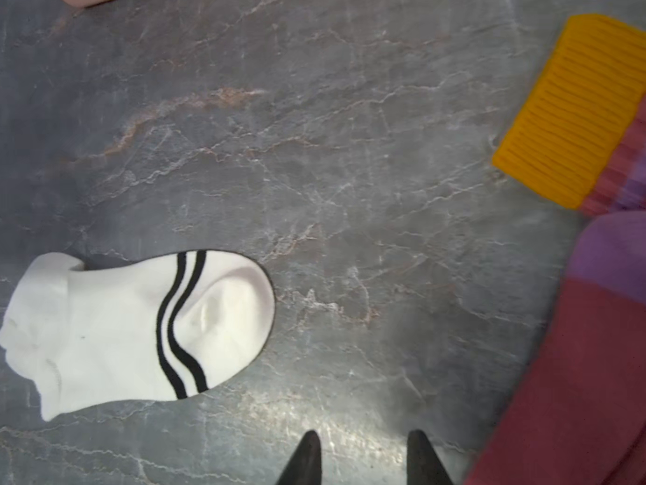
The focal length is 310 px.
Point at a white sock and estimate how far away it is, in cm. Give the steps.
Position in the image: (151, 329)
Edge pixels: (126, 266), (148, 399)
Apparent size = √((148 − 126)² + (399 − 266)²) = 135 px
Physical size ≈ 7.6 cm
Depth = focal length × physical size / apparent size = 310 × 7.6 / 135 = 17.5 cm
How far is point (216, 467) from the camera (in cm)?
16.8
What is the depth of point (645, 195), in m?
0.124
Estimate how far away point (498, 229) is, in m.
0.143
